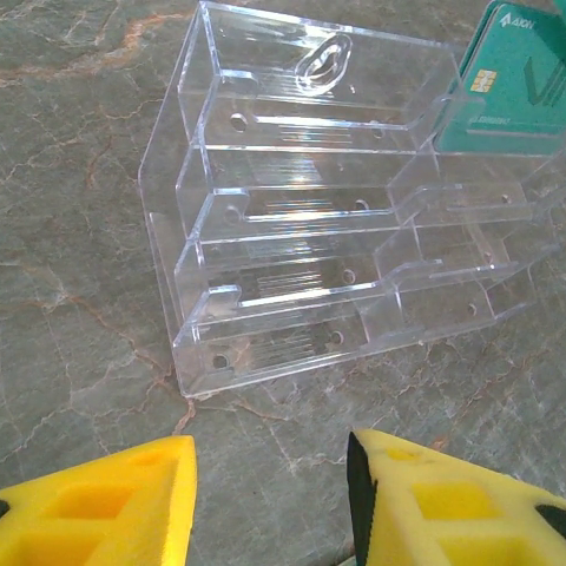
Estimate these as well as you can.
- EE vertical move in image to aim at the green card at (527,77): Up.
- side shift to align with the green card at (527,77): Right 10.4 cm.
- fingertips to the green card at (527,77) along approach axis: 13.8 cm.
